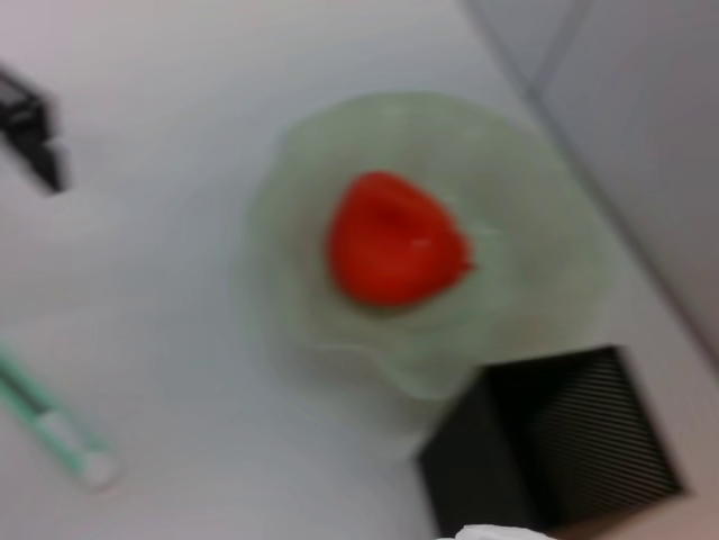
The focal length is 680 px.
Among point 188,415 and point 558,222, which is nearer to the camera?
point 188,415

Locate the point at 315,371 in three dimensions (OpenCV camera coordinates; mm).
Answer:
(-30, 57, 389)

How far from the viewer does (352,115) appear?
16.72 inches

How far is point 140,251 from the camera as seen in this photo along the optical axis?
0.411 meters

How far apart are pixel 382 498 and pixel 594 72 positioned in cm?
33.8

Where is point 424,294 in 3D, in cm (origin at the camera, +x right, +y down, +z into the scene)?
(3.3, 1.3, 39.3)

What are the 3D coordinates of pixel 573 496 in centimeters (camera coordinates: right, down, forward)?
(10.6, 11.5, 35.1)

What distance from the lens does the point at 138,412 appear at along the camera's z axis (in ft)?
1.179

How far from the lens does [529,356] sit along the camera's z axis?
1.311 feet

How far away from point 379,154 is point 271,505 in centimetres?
22.4

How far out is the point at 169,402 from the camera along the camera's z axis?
0.365 metres

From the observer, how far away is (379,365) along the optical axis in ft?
1.307

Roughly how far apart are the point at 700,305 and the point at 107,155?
0.403 m

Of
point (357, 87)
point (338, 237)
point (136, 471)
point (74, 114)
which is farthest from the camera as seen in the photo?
point (357, 87)

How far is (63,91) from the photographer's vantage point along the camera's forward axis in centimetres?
46.7

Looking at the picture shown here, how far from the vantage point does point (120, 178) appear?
17.19 inches

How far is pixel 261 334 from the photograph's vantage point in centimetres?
39.5

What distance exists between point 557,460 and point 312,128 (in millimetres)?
233

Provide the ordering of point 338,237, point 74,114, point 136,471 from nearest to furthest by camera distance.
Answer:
point 136,471, point 338,237, point 74,114

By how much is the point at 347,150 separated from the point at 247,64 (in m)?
0.139

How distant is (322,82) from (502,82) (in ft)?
0.482

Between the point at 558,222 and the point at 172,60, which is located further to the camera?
the point at 172,60
